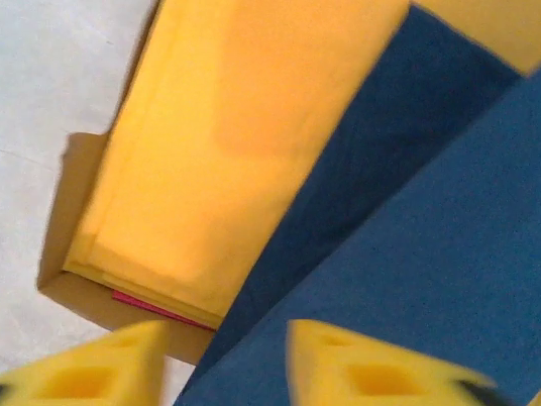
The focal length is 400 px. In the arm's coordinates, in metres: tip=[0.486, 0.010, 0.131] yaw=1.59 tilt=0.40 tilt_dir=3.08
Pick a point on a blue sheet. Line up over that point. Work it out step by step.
Blue sheet: pixel (434, 81)
Spot straight below the gripper: (220, 260)
Gap right in the picture ~ 0.088 m
Gap up in the picture ~ 0.076 m
Picture right, in the arm's axes = (cos(yaw), sin(yaw)) = (cos(1.59), sin(1.59)) = (-0.019, 1.000)
Picture up, in the arm's axes = (-sin(yaw), cos(yaw)) = (-1.000, -0.019)
Move = gap right * picture right + gap up * picture up = 0.088 * (-0.019, 1.000) + 0.076 * (-1.000, -0.019) = (-0.078, 0.087) m
Goal = tip + move = (0.486, 0.010) + (-0.078, 0.087) = (0.408, 0.097) m
Distance to move = sqrt((-0.078)**2 + 0.087**2) = 0.117 m
Lined up before the move (within 0.02 m)? 0.117 >= 0.02, so no
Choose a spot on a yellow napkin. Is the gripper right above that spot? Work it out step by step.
Yellow napkin: pixel (267, 35)
Spot straight below the gripper: (220, 260)
Gap right in the picture ~ 0.020 m
Gap up in the picture ~ 0.094 m
Picture right, in the arm's axes = (cos(yaw), sin(yaw)) = (cos(1.59), sin(1.59)) = (-0.019, 1.000)
Picture up, in the arm's axes = (-sin(yaw), cos(yaw)) = (-1.000, -0.019)
Move = gap right * picture right + gap up * picture up = 0.020 * (-0.019, 1.000) + 0.094 * (-1.000, -0.019) = (-0.094, 0.018) m
Goal = tip + move = (0.486, 0.010) + (-0.094, 0.018) = (0.392, 0.028) m
Distance to move = sqrt((-0.094)**2 + 0.018**2) = 0.096 m
Lined up (within 0.02 m)? 0.096 >= 0.02, so no
